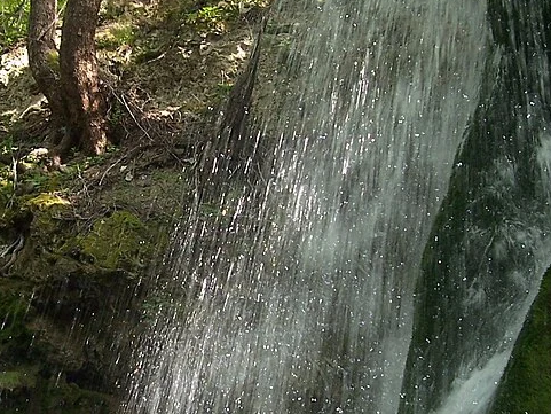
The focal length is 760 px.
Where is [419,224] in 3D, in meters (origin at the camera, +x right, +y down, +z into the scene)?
(1.21, 0.16, 6.68)

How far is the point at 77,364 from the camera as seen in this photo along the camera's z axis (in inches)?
276

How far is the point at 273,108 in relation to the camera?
8353mm

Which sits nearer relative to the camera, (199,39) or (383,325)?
(383,325)

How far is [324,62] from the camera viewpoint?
8515mm

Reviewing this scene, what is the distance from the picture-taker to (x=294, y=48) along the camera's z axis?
29.3 feet

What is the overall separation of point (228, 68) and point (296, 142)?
2.07m

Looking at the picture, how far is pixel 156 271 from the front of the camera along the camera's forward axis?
7170mm

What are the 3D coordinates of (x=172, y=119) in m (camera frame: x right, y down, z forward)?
(-1.22, -1.01, 8.92)

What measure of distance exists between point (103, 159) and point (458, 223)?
4.61 meters

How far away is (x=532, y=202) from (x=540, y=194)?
7 cm

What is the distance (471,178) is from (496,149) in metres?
0.24

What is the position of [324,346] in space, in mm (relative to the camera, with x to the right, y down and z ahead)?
(418, 1217, 6626)

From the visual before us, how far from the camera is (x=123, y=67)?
10.00 metres

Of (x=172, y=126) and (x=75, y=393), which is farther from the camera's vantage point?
(x=172, y=126)

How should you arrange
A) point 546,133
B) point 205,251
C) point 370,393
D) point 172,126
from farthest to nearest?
point 172,126 → point 205,251 → point 370,393 → point 546,133

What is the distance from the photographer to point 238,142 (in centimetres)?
824

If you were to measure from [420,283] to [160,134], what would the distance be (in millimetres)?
4426

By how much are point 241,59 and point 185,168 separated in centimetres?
206

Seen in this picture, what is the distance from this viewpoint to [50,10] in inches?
336

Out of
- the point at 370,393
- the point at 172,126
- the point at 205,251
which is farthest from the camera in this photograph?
the point at 172,126

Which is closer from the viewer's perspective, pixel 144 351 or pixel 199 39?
pixel 144 351

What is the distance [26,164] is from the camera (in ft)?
27.3
